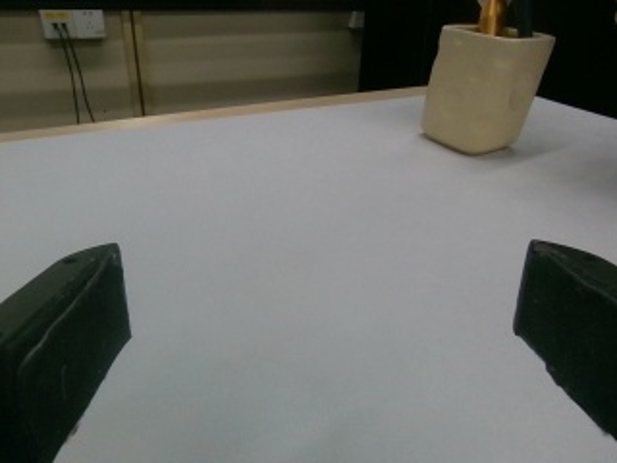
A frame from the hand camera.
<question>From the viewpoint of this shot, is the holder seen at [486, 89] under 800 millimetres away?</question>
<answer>yes</answer>
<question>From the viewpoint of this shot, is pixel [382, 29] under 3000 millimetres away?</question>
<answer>yes</answer>
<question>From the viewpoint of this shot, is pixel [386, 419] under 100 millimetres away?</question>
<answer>no</answer>
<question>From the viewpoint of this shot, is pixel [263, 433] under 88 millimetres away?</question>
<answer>no</answer>
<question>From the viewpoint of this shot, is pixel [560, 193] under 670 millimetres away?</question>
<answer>yes</answer>
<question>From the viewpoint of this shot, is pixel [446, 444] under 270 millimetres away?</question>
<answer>yes</answer>
